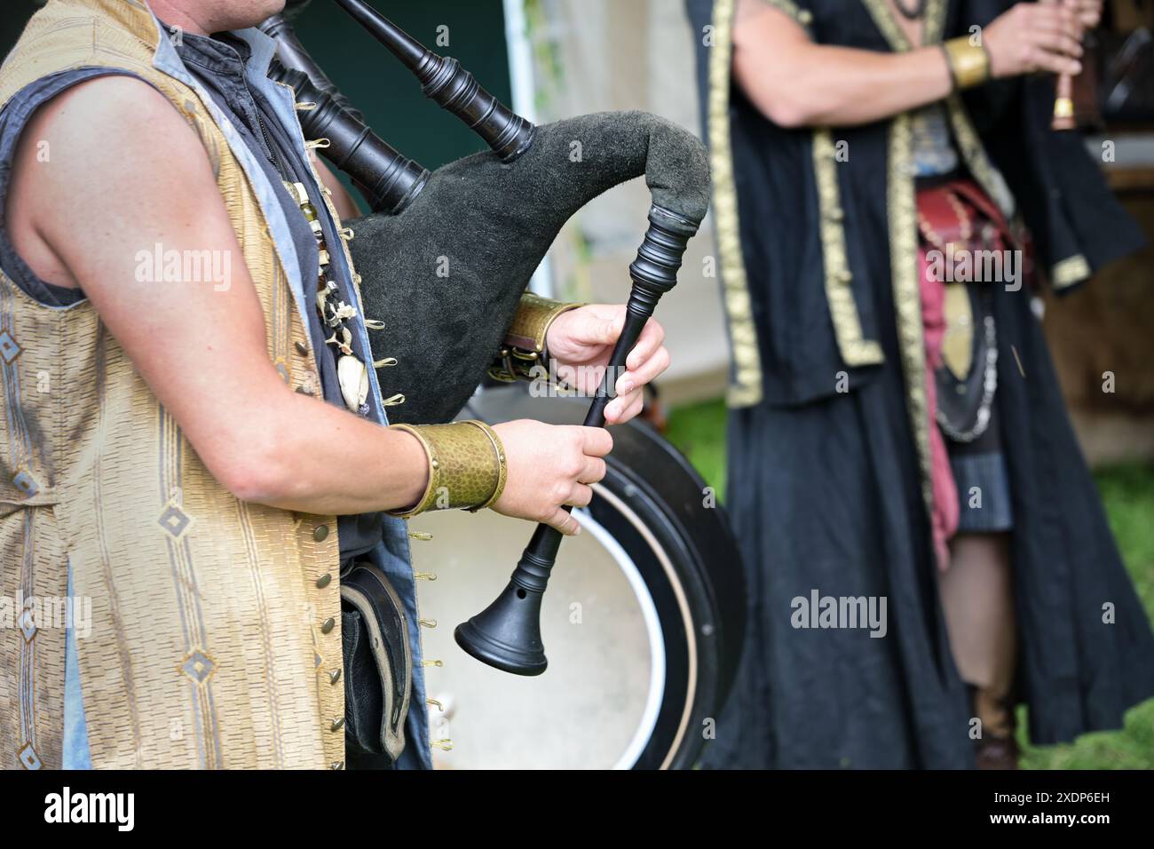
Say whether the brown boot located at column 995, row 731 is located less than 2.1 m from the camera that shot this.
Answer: no
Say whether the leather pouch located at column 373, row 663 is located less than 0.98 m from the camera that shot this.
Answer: no
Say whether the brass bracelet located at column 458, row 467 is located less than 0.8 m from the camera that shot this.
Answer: no
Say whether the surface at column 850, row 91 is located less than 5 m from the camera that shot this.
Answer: yes
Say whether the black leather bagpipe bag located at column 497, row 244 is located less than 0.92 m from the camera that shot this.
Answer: no
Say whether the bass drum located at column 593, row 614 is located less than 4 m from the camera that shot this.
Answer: yes
